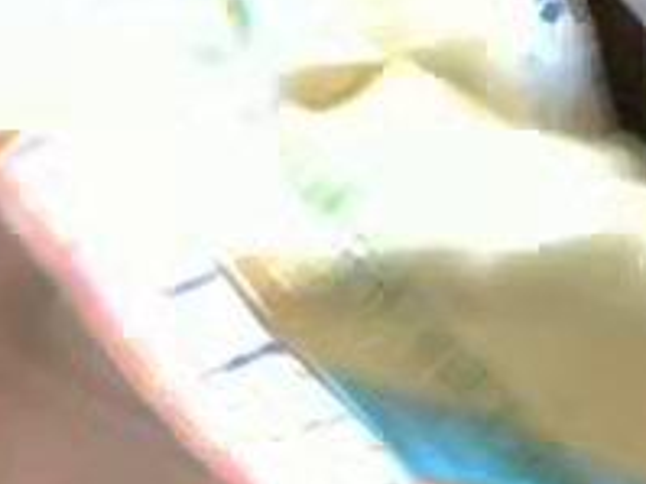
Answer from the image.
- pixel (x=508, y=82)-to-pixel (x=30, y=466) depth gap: 24.5 centimeters
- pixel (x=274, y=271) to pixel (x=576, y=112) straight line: 4.4 centimeters
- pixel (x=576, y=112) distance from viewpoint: 13.5 centimeters
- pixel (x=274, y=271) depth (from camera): 13.5 centimeters
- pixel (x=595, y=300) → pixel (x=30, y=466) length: 28.7 centimeters
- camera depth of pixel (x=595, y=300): 13.4 centimeters
